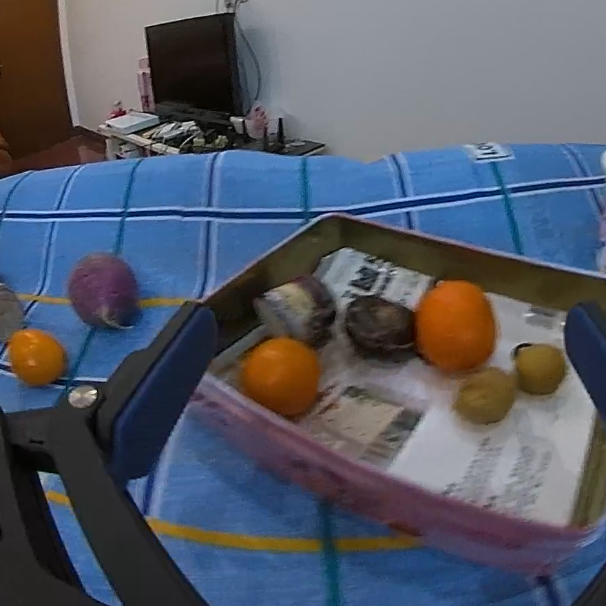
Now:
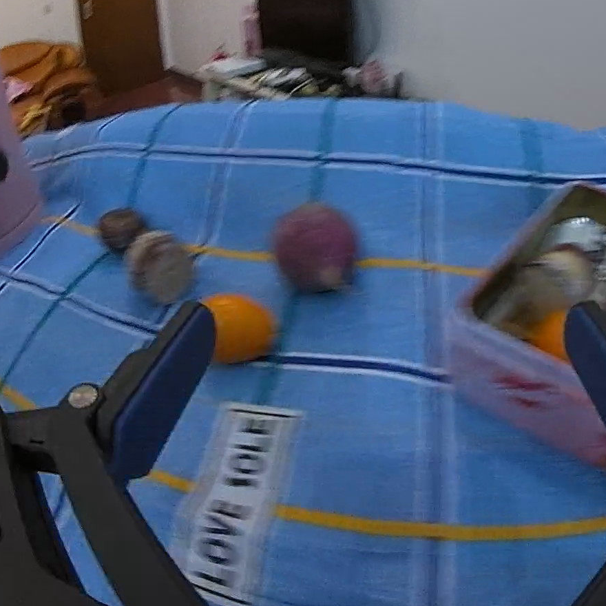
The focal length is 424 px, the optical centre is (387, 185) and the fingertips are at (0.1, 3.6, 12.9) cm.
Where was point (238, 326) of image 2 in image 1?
[34, 355]
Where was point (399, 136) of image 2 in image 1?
[187, 187]
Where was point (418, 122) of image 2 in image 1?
[206, 173]
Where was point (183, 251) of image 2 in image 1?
[15, 299]
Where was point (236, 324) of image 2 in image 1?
[33, 354]
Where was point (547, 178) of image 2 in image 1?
[319, 212]
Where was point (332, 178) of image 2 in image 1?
[130, 230]
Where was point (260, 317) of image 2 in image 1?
[56, 348]
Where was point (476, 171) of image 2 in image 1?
[250, 213]
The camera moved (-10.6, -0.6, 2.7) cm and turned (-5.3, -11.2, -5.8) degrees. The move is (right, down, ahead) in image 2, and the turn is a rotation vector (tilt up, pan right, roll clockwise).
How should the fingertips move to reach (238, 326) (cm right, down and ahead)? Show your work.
Match in image 1: (34, 355)
Lens distortion: too large to triangulate
Depth ≈ 18.3 cm
Right of the camera ≈ -7.0 cm
Down from the camera ≈ 6.6 cm
From the fingertips = (right, down, depth) − fingertips = (-7.0, 6.6, 18.3) − (0.1, 3.6, 12.9) = (-7.1, 3.0, 5.4) cm
Is that point where the fingertips would close? no
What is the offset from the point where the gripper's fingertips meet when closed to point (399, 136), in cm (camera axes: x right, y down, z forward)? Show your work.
Match in image 1: (187, 187)
Lens distortion: too large to triangulate
Depth ≈ 31.3 cm
Right of the camera = (x − centre x) × depth / focal length = (399 − 387) × 31.3 / 424 = 0.9 cm
Down from the camera = (y − centre y) × depth / focal length = (136 − 185) × 31.3 / 424 = -3.6 cm
From the fingertips = (right, down, depth) − fingertips = (0.9, -3.6, 31.3) − (0.1, 3.6, 12.9) = (0.8, -7.2, 18.4) cm
Is that point where the fingertips would close? no
